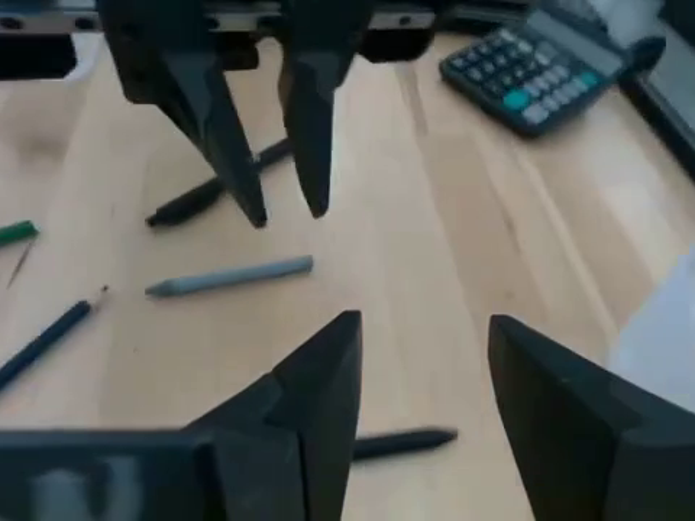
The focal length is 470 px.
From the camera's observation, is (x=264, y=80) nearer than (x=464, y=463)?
No

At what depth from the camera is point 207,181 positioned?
306mm

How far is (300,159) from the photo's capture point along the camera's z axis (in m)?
0.174

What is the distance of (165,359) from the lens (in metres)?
0.233

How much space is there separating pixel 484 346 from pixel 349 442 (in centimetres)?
18.1

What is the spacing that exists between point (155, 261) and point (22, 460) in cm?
24.6

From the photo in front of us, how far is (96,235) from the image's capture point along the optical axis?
27.5 cm

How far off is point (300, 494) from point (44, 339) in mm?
215

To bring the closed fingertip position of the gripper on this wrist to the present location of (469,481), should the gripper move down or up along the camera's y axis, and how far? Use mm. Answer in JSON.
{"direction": "down", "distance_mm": 83}

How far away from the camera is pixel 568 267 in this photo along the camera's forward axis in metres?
0.297

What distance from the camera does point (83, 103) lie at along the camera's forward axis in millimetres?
347

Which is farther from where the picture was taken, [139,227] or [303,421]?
[139,227]

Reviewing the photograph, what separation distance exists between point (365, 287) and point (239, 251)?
0.251 feet

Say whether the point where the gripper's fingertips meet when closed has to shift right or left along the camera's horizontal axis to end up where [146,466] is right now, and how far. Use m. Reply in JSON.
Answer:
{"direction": "left", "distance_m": 0.035}

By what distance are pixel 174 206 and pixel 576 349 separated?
0.826 ft

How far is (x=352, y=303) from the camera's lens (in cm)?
26.3

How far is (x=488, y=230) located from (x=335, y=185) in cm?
10.9

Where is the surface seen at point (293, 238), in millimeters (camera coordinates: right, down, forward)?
(-32, -14, 289)

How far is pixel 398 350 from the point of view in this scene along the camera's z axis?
24.8cm

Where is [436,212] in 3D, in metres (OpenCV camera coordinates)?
(0.061, -0.033, 0.316)

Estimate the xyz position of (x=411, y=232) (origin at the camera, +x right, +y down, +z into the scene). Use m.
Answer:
(0.043, -0.018, 0.302)

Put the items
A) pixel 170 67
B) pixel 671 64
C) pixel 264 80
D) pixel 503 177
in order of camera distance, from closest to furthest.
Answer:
pixel 170 67
pixel 503 177
pixel 264 80
pixel 671 64

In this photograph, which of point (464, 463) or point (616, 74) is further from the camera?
point (616, 74)

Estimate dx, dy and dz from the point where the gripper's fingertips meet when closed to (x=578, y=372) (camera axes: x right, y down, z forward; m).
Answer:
(0.017, 0.000, -0.037)

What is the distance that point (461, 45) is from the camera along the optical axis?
468 millimetres

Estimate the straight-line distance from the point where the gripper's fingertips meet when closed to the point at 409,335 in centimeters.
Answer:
14.9

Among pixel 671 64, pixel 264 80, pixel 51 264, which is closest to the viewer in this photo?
pixel 51 264
